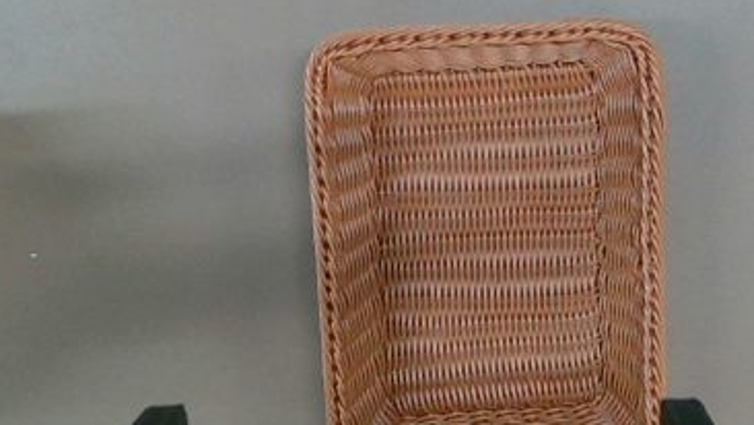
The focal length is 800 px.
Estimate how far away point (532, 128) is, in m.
0.60
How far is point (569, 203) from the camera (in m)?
0.61
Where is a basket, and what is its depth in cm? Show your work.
Pixel: (485, 157)
Opposite edges: (318, 264), (660, 251)
Span in the image = sqrt((660 - 318)**2 + (264 - 251)**2) = 342 px
Real span ~ 24.0 cm
Distance = focal length * real span / span in the image = 800 * 24.0 / 342 = 56.1 cm
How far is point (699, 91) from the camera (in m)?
0.60
